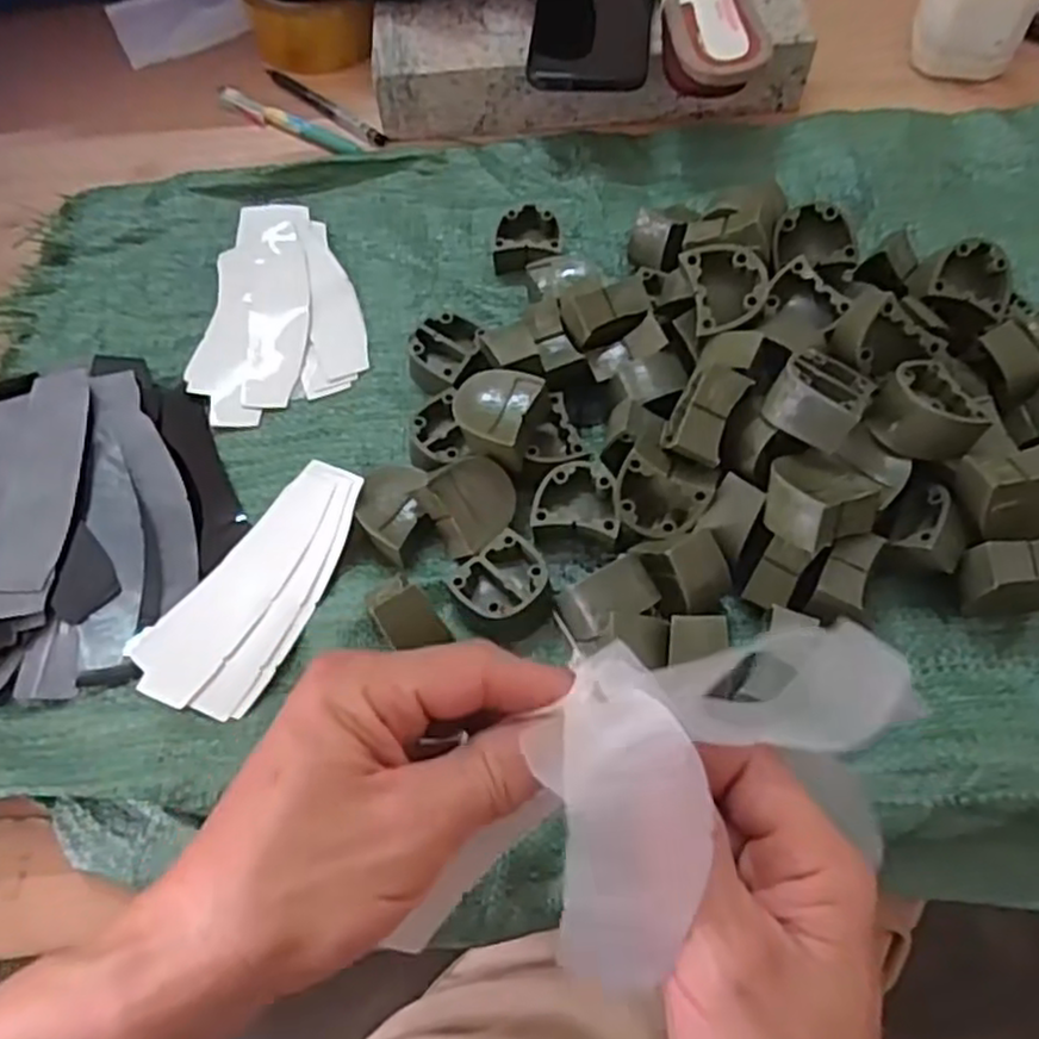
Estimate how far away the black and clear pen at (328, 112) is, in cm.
61.2
